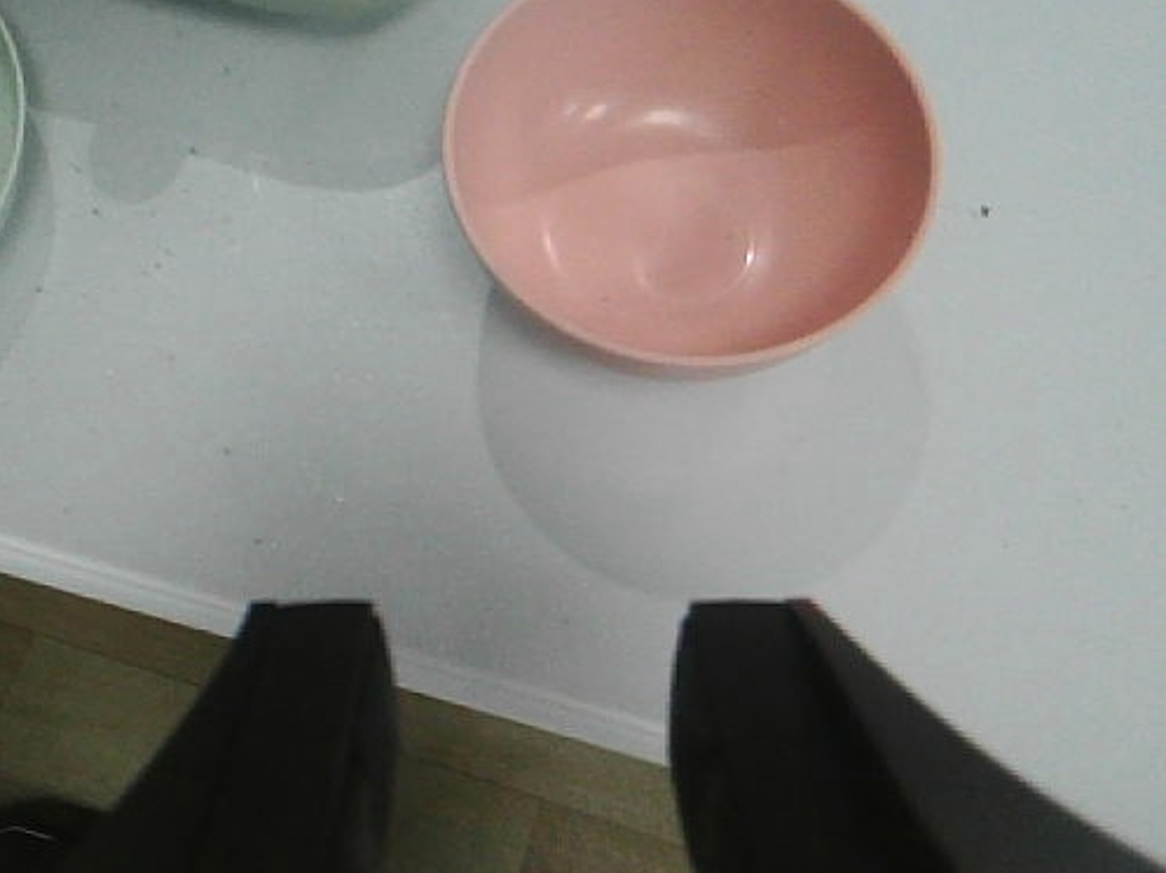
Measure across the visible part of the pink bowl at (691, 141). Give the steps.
Actual span ~ 13.3 cm
Edge pixels: (446, 156), (933, 156)
Span in pixels = 933 - 446 = 487 px
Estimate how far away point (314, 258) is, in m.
0.37
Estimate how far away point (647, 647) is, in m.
0.32
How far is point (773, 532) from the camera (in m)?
0.34
